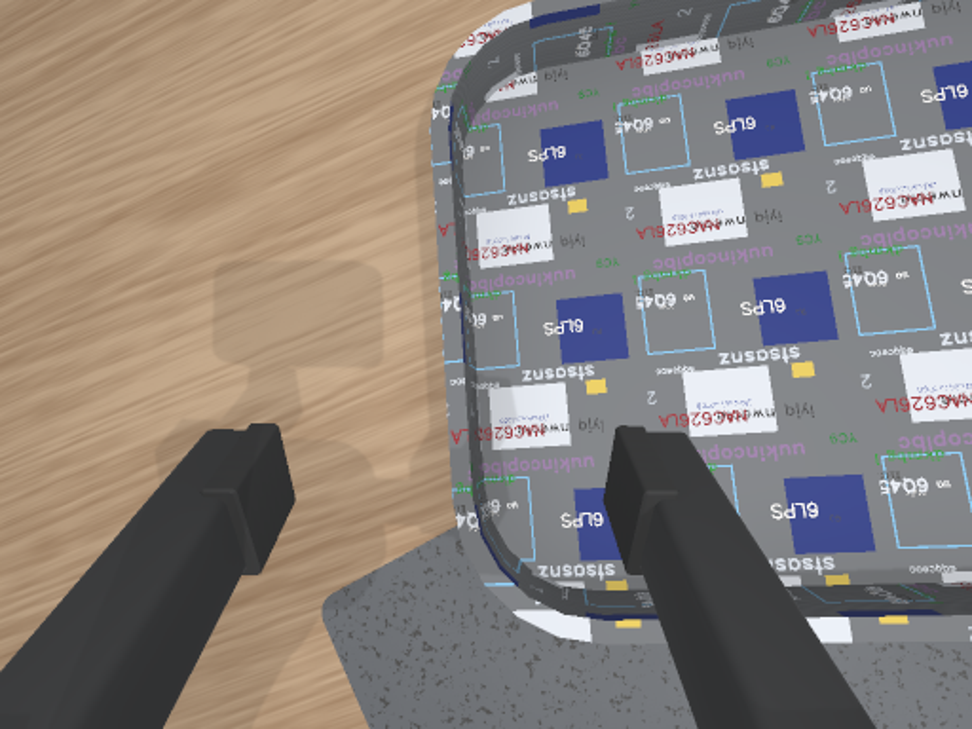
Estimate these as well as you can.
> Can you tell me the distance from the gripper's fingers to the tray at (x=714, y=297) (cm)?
15.2 cm.
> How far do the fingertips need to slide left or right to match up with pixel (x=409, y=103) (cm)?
Left 2.8 cm.
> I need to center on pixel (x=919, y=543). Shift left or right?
Right.
